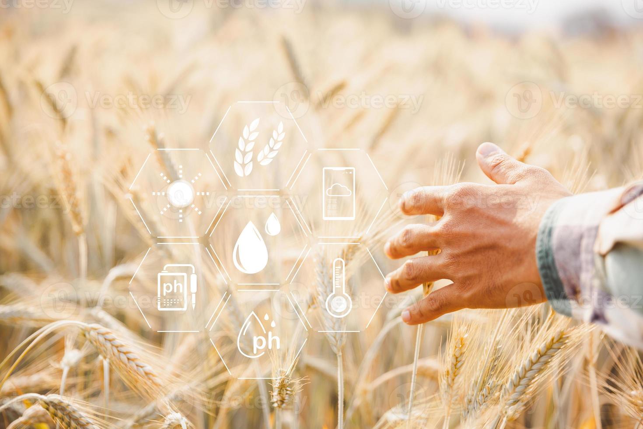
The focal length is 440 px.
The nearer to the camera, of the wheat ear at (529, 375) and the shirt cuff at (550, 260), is the shirt cuff.
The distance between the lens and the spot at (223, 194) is 20.9 inches.
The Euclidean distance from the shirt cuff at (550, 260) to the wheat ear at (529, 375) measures 5.0 inches.
